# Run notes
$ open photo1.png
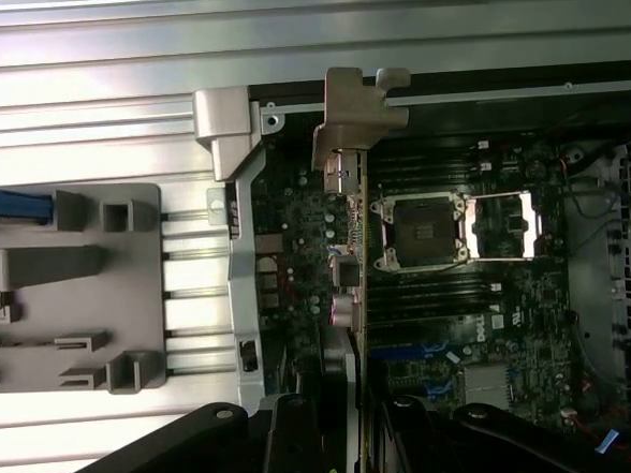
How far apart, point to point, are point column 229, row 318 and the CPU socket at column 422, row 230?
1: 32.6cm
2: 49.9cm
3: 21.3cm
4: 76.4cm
3

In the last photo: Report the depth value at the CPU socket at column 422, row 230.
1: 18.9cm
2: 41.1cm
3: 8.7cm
2

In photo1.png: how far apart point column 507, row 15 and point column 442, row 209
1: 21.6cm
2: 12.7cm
1

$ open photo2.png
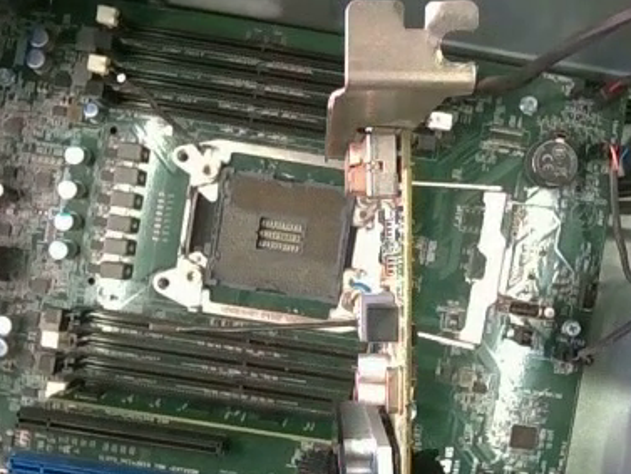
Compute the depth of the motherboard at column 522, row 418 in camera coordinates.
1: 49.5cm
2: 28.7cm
2

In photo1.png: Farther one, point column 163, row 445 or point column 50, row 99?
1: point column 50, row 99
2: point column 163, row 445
1

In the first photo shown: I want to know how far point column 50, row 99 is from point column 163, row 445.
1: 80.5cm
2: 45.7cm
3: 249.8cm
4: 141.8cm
2

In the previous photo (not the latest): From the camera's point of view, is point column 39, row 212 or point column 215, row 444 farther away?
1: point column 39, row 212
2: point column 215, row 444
1

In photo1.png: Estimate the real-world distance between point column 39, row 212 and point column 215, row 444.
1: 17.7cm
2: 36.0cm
2

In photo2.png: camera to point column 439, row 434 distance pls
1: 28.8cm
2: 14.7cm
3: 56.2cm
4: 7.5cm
1

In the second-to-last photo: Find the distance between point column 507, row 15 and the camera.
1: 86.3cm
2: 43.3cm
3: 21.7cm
2

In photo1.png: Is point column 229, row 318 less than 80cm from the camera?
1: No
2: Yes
2

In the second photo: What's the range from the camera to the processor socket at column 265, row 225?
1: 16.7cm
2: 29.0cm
2

